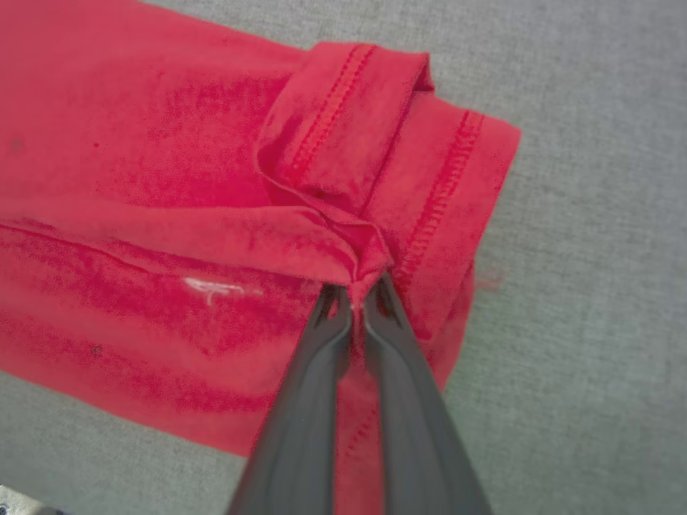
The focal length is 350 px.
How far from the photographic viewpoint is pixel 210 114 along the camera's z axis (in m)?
0.118

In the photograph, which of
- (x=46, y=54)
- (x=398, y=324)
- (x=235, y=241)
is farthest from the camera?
(x=46, y=54)

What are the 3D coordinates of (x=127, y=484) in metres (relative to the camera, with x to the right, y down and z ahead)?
(-0.077, 0.081, 0.123)

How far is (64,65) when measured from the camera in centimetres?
12.6

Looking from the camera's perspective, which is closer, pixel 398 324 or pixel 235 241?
pixel 398 324

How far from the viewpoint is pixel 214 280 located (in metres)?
0.114

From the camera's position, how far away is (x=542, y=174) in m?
0.116

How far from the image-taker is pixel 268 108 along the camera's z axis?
0.116 m

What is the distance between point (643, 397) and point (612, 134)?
89 millimetres

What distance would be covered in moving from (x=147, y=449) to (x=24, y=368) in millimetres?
54

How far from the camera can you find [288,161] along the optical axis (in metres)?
0.102

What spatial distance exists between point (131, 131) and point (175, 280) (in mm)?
56

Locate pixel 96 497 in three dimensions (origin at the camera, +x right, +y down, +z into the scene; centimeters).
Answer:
(-9.0, 8.7, 12.4)

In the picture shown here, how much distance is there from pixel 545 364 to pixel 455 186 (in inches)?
2.58

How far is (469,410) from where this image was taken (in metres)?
0.111

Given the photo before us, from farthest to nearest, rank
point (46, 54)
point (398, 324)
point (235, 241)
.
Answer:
point (46, 54) > point (235, 241) > point (398, 324)

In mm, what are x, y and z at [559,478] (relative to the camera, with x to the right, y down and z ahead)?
(70, 72, 109)

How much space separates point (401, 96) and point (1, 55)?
0.512ft

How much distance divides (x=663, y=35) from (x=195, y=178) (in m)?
0.180

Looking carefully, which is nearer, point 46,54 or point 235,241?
point 235,241

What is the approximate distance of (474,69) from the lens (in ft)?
0.397

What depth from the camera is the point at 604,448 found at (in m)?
0.108
